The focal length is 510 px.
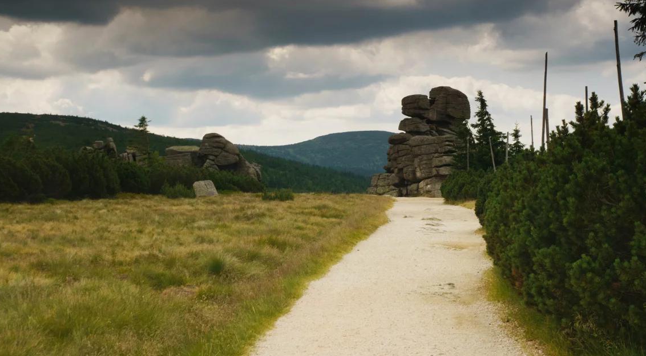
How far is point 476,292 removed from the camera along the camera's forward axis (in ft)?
33.4

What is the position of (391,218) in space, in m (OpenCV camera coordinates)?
(3.80, 2.24, 28.43)

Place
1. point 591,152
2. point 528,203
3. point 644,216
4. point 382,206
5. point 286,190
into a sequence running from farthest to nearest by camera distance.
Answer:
point 286,190 > point 382,206 > point 528,203 > point 591,152 > point 644,216

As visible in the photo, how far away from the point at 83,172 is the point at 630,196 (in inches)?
1991

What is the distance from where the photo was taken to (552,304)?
6258 mm

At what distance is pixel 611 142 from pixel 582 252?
4.31ft

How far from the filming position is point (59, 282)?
11139mm

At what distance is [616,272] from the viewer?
206 inches

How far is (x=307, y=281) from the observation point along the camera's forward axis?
11.5 meters

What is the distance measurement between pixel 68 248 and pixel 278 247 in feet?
22.1

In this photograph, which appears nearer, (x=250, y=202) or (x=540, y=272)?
(x=540, y=272)

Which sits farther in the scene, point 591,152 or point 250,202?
point 250,202

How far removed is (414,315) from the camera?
337 inches

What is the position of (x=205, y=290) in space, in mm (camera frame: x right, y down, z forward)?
(-2456, 2354, 10743)

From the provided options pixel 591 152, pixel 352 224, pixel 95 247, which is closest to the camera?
pixel 591 152

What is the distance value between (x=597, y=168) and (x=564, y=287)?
1495 millimetres

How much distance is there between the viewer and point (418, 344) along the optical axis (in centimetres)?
708

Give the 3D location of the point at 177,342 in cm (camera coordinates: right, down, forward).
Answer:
(-202, 228, 710)

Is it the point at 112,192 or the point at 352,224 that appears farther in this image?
the point at 112,192

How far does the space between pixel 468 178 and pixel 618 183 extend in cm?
4264

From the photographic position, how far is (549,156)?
302 inches

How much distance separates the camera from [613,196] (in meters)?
5.65

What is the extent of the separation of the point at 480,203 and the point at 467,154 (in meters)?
48.2
